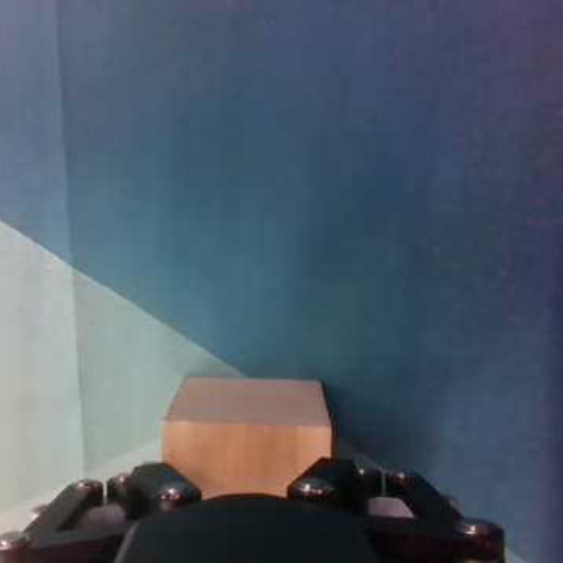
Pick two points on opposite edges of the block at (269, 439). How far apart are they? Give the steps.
Real span: about 5.6 cm
Edges: (161, 436), (330, 441)
Span in pixels = sqrt((330 - 161)^2 + (441 - 436)^2) = 169 px
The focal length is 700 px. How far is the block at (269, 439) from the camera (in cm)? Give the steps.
Distance from the camera = focal length * real span / span in pixels = 700 * 5.6 / 169 = 23.2 cm
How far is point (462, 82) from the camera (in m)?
0.278
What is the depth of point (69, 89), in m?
0.281
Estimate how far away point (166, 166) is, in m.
0.284
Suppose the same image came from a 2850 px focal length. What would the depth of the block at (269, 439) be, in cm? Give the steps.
Distance from the camera = focal length * real span / span in pixels = 2850 * 5.6 / 169 = 94.4 cm
